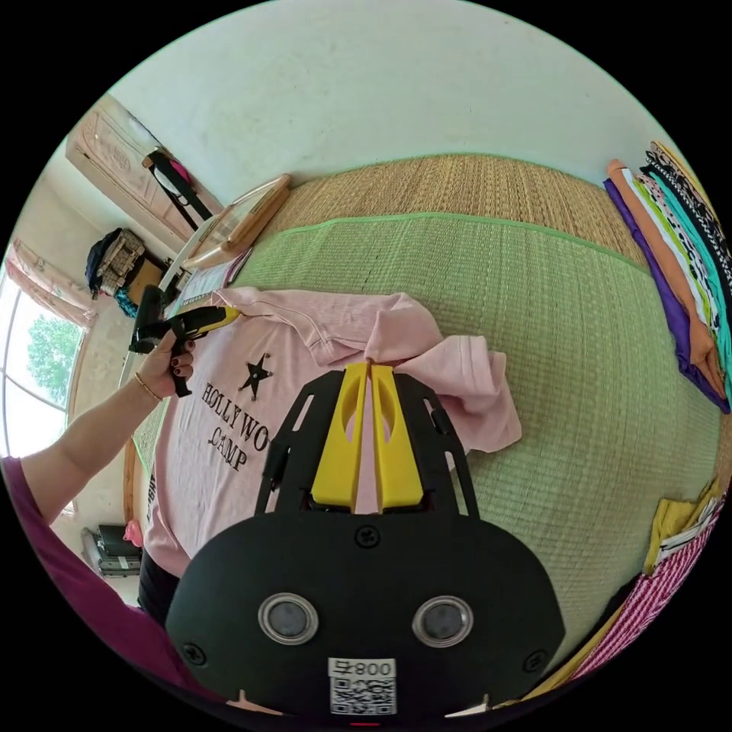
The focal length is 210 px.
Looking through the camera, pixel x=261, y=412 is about 24.7 centimeters away.
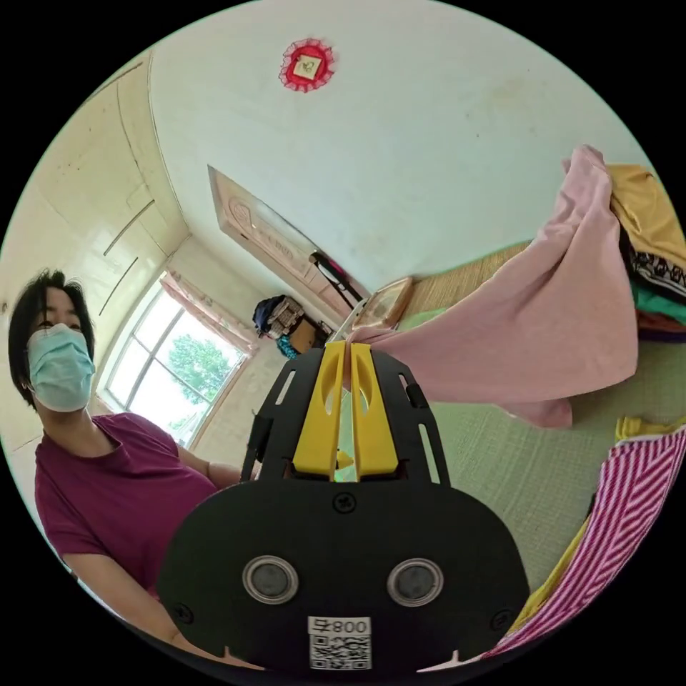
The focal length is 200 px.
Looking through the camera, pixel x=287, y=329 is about 218.4 centimeters away.
